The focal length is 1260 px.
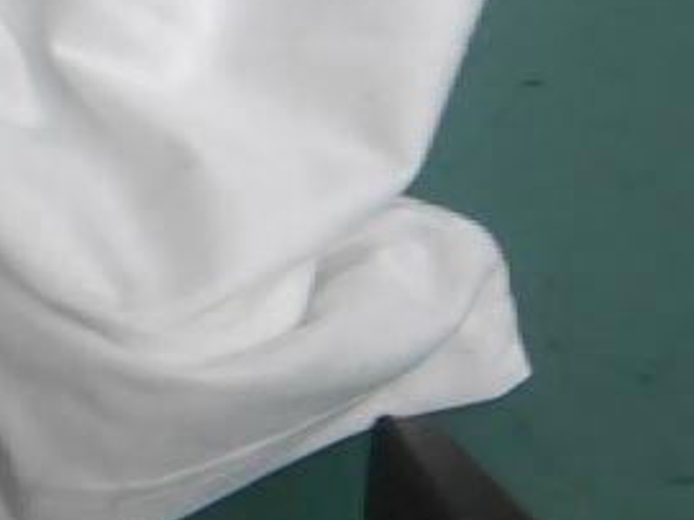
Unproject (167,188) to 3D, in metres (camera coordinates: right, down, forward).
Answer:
(-0.040, -0.016, 0.283)

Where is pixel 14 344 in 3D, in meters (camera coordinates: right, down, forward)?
(-0.074, 0.019, 0.279)

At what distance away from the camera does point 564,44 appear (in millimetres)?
292

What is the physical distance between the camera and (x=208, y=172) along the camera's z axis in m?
0.283

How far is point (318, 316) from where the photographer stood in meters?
0.284

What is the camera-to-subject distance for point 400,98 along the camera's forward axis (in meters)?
0.278

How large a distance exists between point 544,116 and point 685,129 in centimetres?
3.0

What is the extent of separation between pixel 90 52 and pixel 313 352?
0.084 meters

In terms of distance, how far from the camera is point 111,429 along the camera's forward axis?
0.279 metres

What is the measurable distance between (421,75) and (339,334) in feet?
0.195

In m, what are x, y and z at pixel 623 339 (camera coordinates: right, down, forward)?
(0.060, 0.017, 0.292)

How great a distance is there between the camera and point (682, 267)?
293mm

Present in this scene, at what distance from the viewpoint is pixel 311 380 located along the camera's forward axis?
282 millimetres

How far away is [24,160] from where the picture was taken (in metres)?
0.280

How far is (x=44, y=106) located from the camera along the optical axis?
281 mm

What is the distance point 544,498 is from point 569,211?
6.3cm

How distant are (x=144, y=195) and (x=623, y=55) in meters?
0.112
